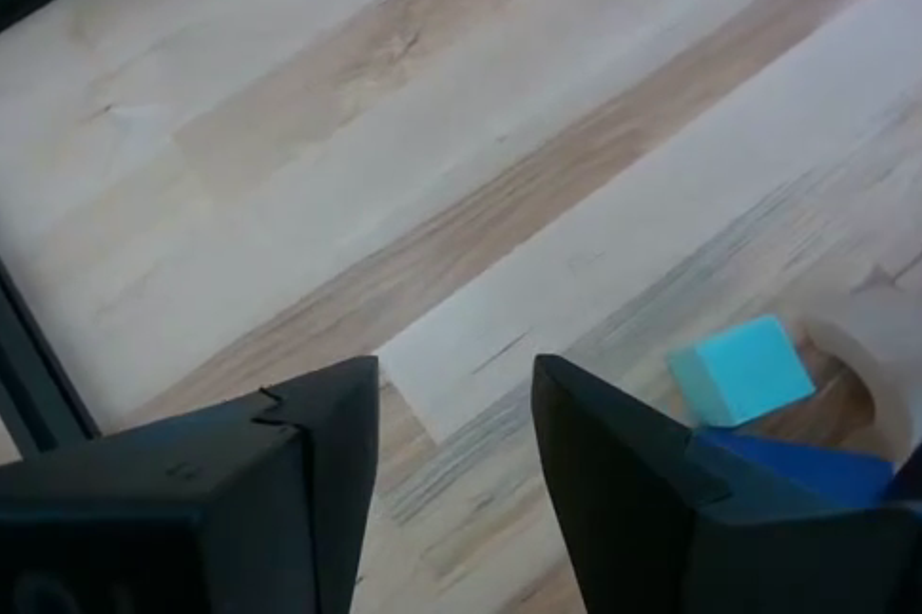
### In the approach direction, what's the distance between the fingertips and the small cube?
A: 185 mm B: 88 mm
B: 88 mm

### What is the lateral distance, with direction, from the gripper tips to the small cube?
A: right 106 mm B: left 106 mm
A: right 106 mm

